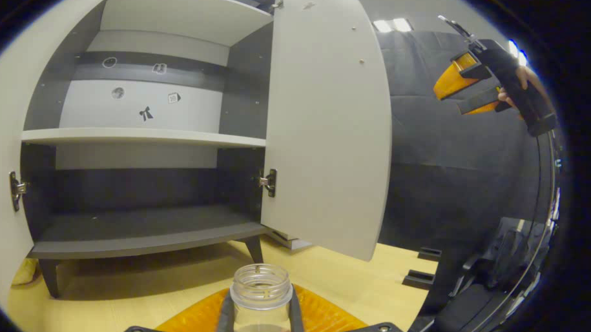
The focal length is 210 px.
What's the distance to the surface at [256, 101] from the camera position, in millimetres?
Approx. 490 millimetres

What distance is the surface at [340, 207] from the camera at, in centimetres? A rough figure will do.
Approx. 31 centimetres

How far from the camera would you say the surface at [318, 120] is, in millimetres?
Approx. 345 millimetres

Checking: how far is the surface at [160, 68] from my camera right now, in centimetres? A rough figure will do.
Approx. 47 centimetres

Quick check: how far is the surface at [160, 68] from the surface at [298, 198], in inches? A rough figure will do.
Approx. 23 inches

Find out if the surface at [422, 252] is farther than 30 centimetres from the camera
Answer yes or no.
Yes

